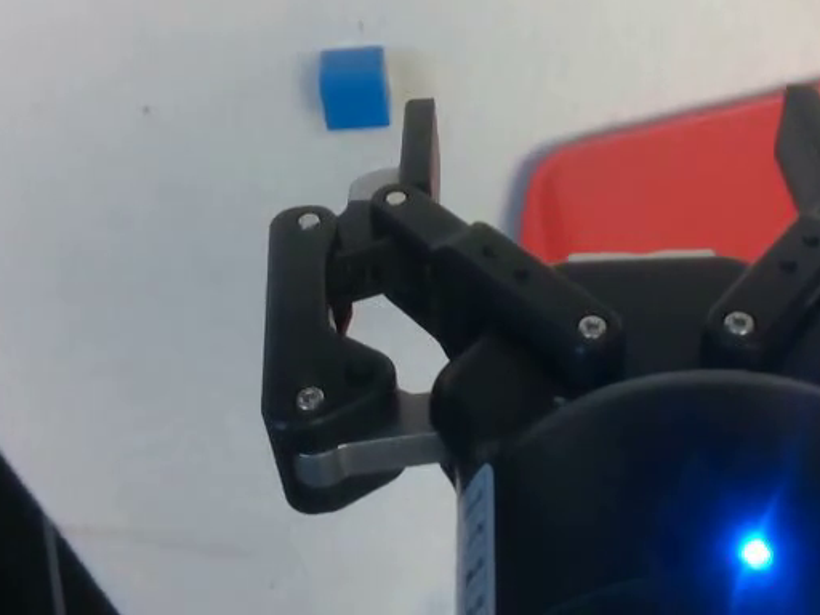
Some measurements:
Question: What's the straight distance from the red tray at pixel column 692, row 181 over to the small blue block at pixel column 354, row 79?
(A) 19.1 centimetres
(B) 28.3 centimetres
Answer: (A) 19.1 centimetres

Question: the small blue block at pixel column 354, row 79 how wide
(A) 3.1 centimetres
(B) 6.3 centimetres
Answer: (A) 3.1 centimetres

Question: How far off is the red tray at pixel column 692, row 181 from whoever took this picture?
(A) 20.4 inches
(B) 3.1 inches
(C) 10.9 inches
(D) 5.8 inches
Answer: (A) 20.4 inches

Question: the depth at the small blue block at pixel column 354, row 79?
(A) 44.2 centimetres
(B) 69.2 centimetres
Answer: (A) 44.2 centimetres

